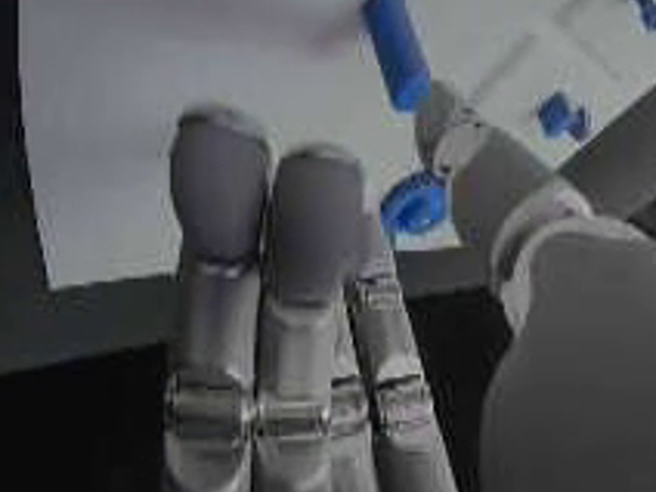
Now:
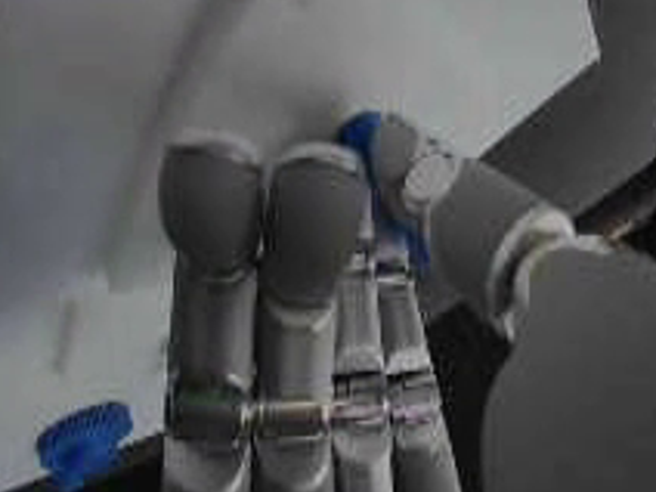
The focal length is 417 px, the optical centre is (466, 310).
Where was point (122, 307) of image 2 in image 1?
[543, 60]
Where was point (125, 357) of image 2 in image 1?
[503, 119]
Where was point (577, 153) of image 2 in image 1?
out of view
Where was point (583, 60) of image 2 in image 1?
out of view
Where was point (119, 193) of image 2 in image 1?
out of view
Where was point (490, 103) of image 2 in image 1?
out of view
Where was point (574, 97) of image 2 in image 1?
out of view
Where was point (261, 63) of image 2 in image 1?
out of view
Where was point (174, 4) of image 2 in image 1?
out of view
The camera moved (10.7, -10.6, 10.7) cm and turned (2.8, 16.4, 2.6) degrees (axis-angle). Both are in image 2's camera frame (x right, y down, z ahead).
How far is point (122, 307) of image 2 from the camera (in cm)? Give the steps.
In image 1: (543, 60)
Lens distortion: too large to triangulate
Depth ≈ 12.9 cm
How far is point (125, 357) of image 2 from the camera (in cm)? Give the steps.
In image 1: (503, 119)
Lens distortion: too large to triangulate
Depth ≈ 16.0 cm
